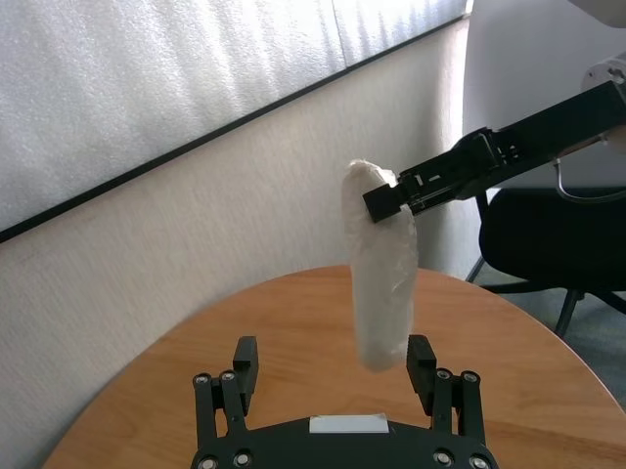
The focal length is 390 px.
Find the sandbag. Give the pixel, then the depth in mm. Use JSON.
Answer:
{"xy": [383, 283], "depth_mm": 226}

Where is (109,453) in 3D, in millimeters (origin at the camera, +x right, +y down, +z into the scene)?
(-227, 245, 432)

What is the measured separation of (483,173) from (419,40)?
102.9cm

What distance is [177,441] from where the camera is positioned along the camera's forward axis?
1.377 feet

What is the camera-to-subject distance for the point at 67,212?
481 mm

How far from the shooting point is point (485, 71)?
118.9cm

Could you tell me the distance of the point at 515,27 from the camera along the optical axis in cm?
108.5

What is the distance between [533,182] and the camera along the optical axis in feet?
3.81

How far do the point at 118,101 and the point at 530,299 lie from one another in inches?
60.84

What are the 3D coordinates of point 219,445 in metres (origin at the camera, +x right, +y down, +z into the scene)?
(-0.024, 0.056, 0.103)

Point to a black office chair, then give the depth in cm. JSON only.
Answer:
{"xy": [548, 245], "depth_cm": 98.9}

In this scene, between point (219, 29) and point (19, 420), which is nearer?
point (19, 420)

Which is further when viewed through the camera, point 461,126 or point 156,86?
point 461,126

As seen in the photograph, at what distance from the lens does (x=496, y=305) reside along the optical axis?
1.498ft

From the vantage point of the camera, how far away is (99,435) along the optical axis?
459mm

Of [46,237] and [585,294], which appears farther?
[585,294]

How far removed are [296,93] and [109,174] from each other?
1.243 feet

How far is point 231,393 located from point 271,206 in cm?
61.4

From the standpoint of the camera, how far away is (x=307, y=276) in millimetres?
628
